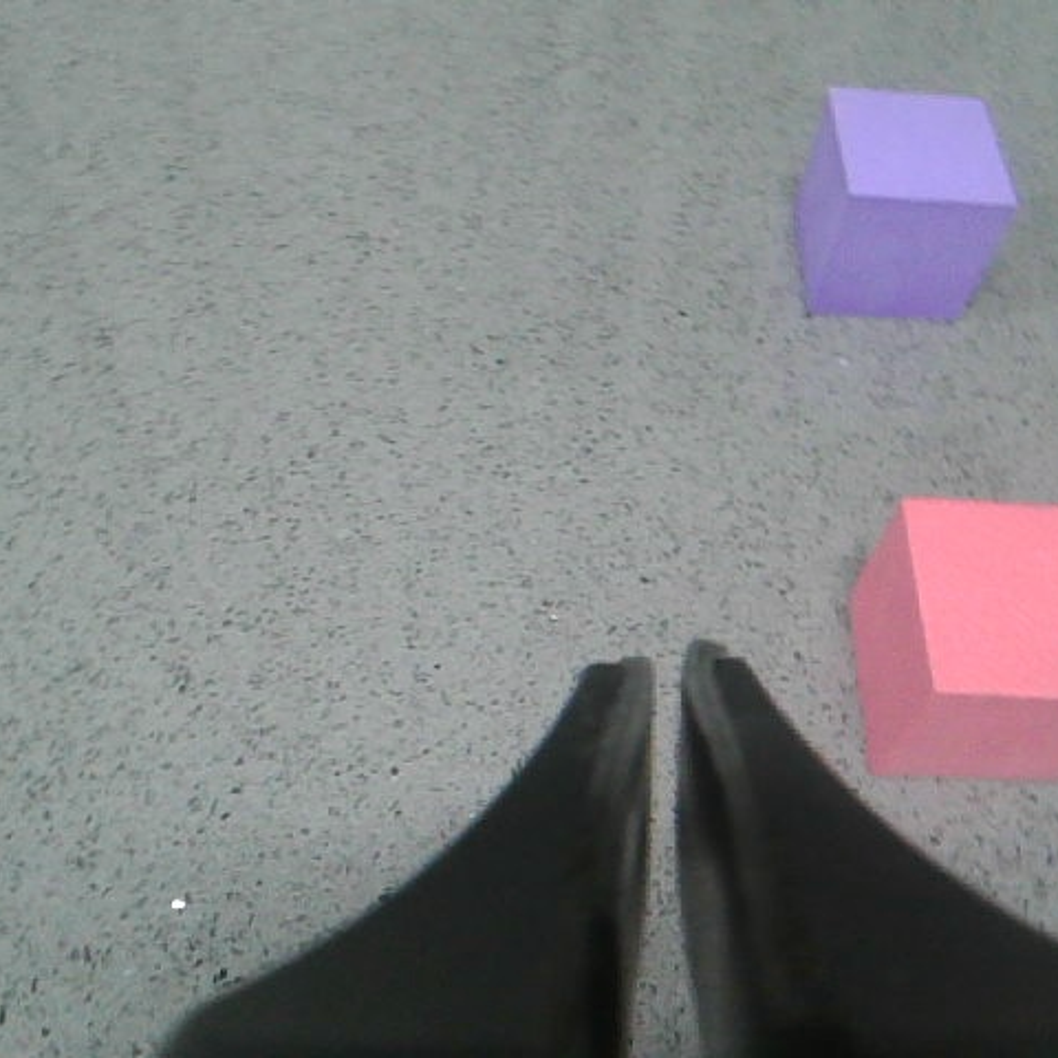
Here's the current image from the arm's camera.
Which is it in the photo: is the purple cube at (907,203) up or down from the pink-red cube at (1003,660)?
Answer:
up
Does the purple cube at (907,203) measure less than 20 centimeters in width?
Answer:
Yes.
